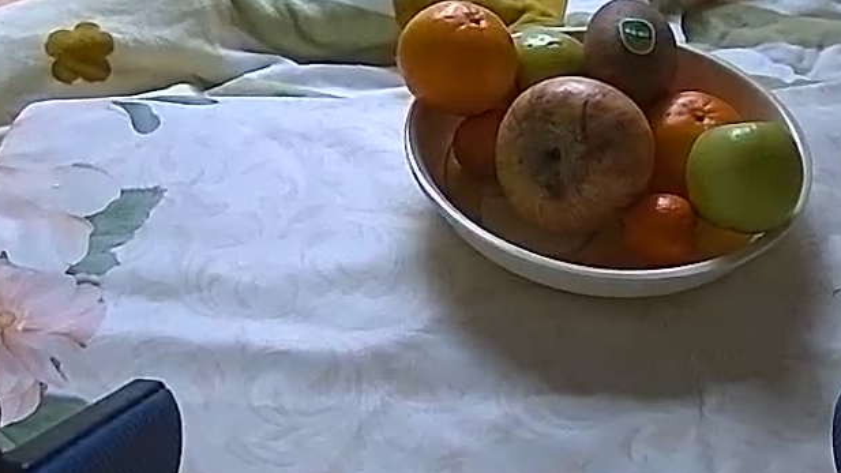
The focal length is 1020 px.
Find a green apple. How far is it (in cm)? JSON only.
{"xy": [744, 172], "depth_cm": 43.2}
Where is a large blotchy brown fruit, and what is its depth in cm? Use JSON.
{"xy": [577, 154], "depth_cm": 43.3}
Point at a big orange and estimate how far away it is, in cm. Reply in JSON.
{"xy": [455, 56], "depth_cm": 47.6}
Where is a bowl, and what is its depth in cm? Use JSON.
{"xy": [440, 179], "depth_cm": 48.3}
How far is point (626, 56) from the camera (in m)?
0.482
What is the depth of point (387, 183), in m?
0.507
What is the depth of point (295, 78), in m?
0.895
